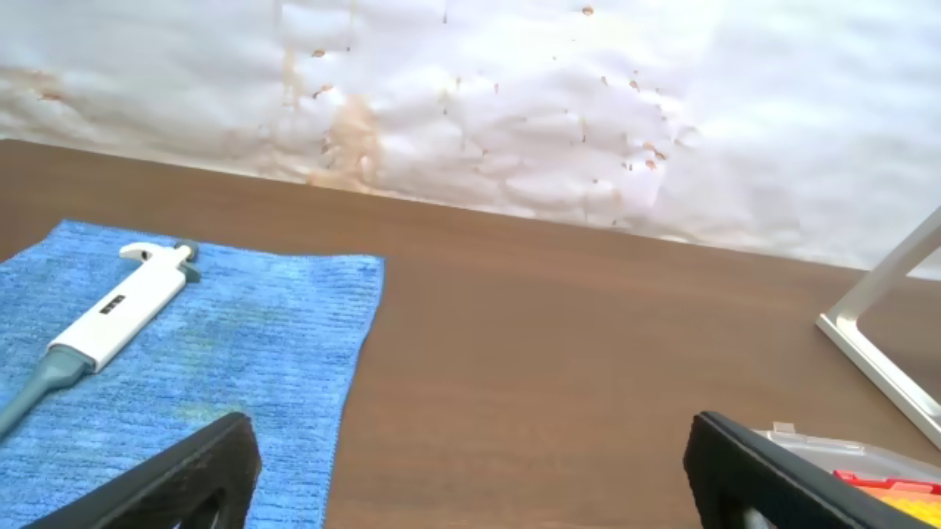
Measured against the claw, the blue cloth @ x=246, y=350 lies left.
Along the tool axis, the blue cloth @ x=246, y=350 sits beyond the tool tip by 19.6 cm.
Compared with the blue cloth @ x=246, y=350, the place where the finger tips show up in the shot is lower.
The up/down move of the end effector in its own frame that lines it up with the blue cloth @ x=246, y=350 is 13.1 cm down.
